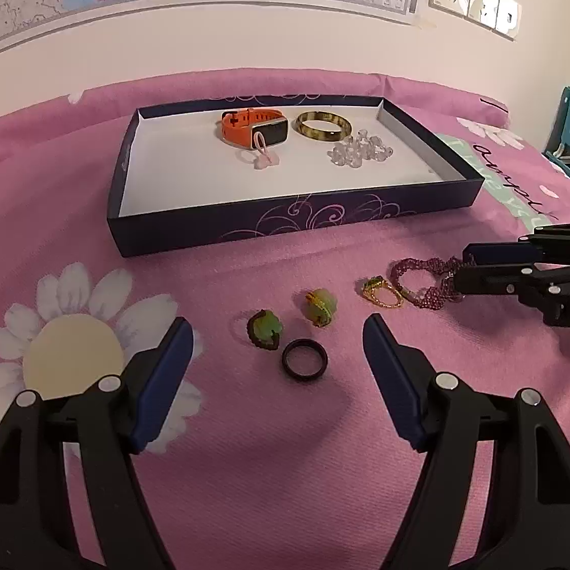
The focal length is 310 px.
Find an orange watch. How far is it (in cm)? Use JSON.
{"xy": [244, 129], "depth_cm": 26.8}
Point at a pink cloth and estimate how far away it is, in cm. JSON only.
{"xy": [269, 472], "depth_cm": 10.3}
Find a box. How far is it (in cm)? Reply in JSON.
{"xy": [182, 188], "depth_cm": 23.3}
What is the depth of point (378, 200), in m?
0.208
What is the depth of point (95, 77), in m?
0.313
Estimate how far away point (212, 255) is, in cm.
19.0
